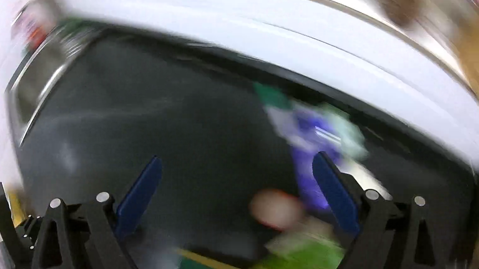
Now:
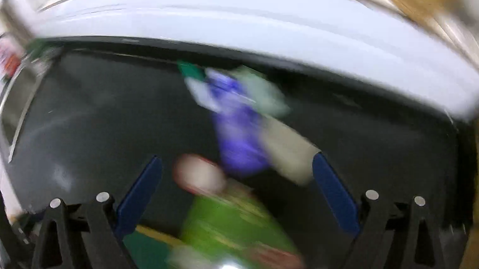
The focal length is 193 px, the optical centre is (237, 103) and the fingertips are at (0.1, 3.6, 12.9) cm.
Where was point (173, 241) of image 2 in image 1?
out of view
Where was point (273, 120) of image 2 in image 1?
[354, 162]
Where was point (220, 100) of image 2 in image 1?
[304, 135]
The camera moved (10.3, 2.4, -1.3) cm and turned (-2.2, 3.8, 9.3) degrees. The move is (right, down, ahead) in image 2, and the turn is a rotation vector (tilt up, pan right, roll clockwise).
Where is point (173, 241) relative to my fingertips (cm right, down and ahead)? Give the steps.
Match in image 1: out of view, so can't triangulate
Depth ≈ 18.4 cm
Right of the camera ≈ -7.9 cm
Down from the camera ≈ 17.0 cm
From the fingertips = (right, down, depth) − fingertips = (-7.9, 17.0, 18.4) − (0.1, 3.6, 12.9) = (-8.0, 13.4, 5.5) cm
Between the fingers? no
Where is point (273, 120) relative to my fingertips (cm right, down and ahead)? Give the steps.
Match in image 1: (354, 162)
Lens distortion: too large to triangulate
Depth ≈ 22.8 cm
Right of the camera = (x − centre x) × depth ÷ focal length = (273 − 237) × 22.8 ÷ 193 = 4.3 cm
Down from the camera = (y − centre y) × depth ÷ focal length = (120 − 103) × 22.8 ÷ 193 = 2.0 cm
From the fingertips = (right, down, depth) − fingertips = (4.3, 2.0, 22.8) − (0.1, 3.6, 12.9) = (4.2, -1.6, 9.9) cm
Between the fingers? no
